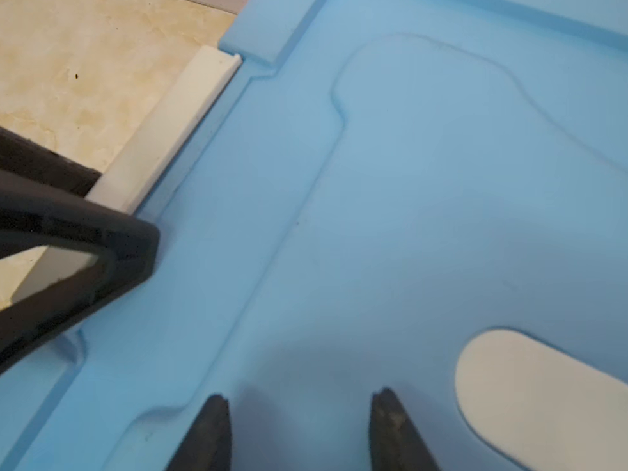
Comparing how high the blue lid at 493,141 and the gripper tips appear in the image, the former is higher.
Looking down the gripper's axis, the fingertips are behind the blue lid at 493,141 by 4.9 centimeters.
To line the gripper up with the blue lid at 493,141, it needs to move 5.7 centimeters right.
